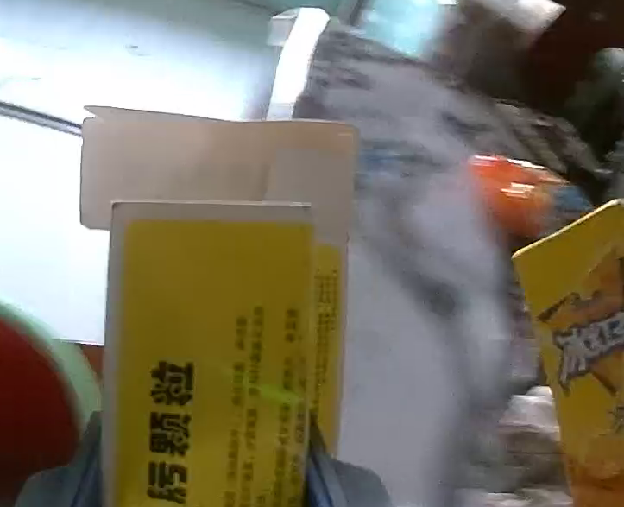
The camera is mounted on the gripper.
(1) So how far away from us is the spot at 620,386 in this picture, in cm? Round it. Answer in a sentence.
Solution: The range from the camera to the spot at 620,386 is 17 cm.
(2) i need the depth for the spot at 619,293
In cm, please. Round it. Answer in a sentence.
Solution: The distance between the lens and the spot at 619,293 is 18 cm.
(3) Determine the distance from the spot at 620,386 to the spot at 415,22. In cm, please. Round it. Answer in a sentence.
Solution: In the real scene, the spot at 620,386 and the spot at 415,22 are separated by 117 cm, point to point.
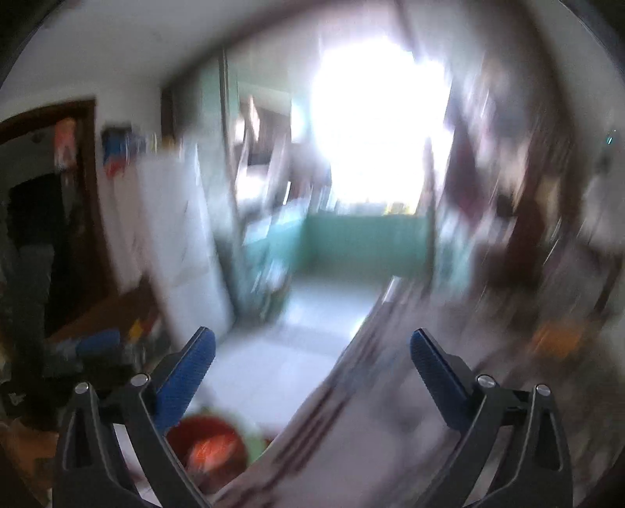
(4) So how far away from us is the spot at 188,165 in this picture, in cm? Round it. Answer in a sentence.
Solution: The range from the camera to the spot at 188,165 is 135 cm.
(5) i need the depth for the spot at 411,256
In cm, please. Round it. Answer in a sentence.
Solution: The distance between the lens and the spot at 411,256 is 247 cm.
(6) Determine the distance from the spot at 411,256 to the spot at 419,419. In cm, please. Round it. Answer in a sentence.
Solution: In the real scene, the spot at 411,256 and the spot at 419,419 are separated by 239 cm, point to point.
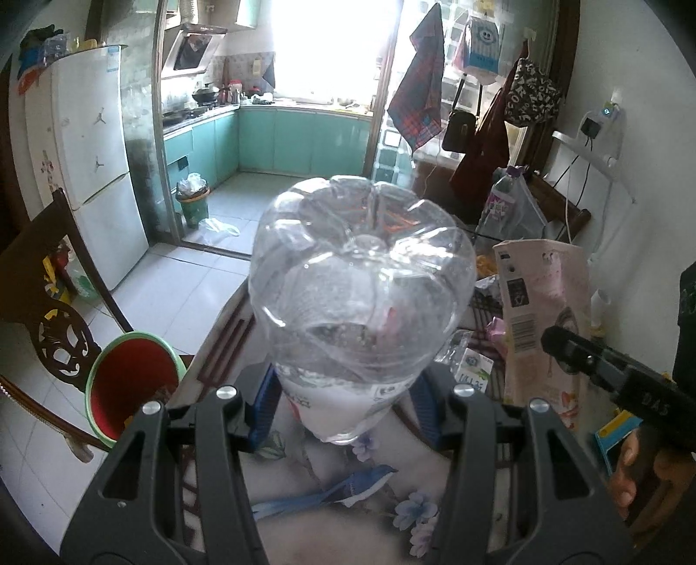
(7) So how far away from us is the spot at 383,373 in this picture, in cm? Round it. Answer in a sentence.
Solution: The range from the camera to the spot at 383,373 is 7 cm.
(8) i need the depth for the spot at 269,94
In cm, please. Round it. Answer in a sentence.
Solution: The distance between the lens and the spot at 269,94 is 228 cm.
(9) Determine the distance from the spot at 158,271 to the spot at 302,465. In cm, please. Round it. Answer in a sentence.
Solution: In the real scene, the spot at 158,271 and the spot at 302,465 are separated by 164 cm, point to point.
